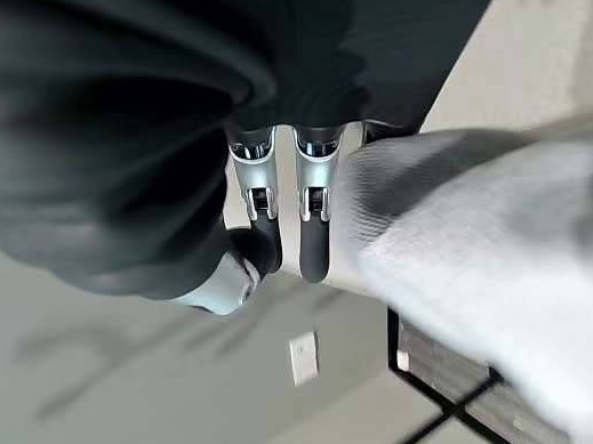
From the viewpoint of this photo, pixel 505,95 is 19.7 centimeters away.
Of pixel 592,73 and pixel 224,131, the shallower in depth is pixel 224,131.
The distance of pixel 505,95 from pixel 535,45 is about 2.5 centimeters.
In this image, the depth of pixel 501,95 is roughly 19.8 centimeters.
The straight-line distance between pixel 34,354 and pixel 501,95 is 81.1 centimeters.
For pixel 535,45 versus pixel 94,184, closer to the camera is pixel 94,184.
